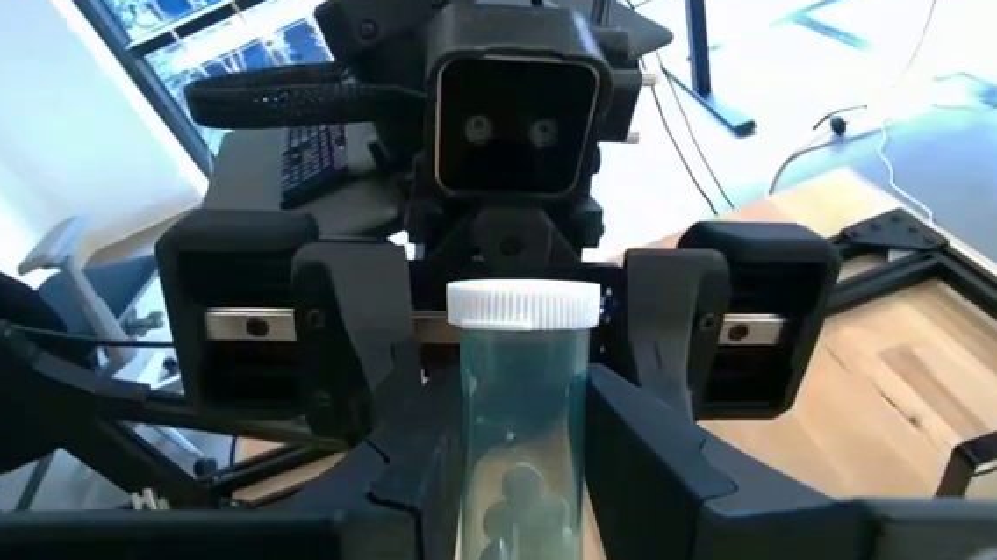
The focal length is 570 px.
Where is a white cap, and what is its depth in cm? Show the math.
Pixel: (492, 302)
Edges: (448, 305), (599, 305)
Apparent size = 599 − 448 = 151 px
Physical size ≈ 2.5 cm
Distance from the camera = focal length × physical size / apparent size = 570 × 2.5 / 151 = 9.4 cm
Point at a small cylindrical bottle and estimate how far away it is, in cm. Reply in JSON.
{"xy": [523, 320], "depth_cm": 9.0}
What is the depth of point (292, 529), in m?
0.035
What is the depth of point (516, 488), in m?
0.093
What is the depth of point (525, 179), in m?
0.168
